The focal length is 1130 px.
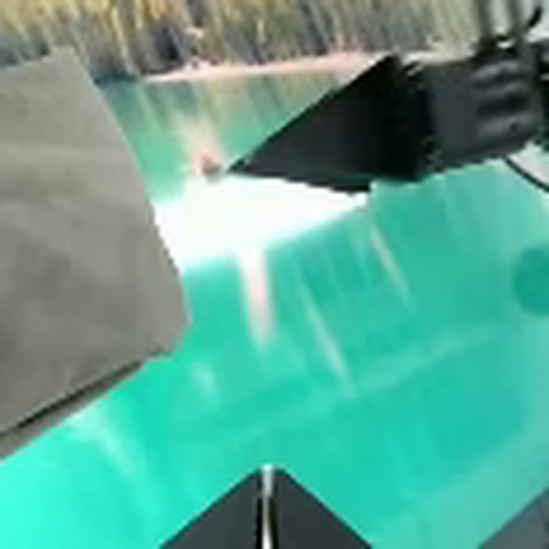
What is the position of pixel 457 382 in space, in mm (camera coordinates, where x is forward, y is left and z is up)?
(876, -142, -84)

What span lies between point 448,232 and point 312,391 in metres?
0.25

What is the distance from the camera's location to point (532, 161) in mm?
1096

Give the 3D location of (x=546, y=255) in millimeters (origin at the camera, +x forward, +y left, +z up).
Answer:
(1055, -253, 17)

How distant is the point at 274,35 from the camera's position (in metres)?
0.85

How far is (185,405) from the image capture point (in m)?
0.65

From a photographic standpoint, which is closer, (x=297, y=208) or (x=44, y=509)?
(x=44, y=509)

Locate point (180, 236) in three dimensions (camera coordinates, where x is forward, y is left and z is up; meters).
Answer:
(0.699, 0.058, 0.023)

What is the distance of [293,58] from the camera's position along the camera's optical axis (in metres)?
0.85

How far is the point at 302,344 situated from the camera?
2.466 ft

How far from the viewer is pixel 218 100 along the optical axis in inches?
30.49

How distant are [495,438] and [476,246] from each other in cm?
17.1

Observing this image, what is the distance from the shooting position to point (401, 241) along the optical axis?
88.1 centimetres

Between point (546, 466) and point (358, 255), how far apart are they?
264mm

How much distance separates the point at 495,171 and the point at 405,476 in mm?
353

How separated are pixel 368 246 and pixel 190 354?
8.79 inches

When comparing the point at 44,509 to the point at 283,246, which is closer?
the point at 44,509

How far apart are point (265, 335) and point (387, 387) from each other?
0.409ft

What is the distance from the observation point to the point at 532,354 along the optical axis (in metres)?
0.98

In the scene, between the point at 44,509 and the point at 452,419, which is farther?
the point at 452,419

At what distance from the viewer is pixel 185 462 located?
2.095 ft
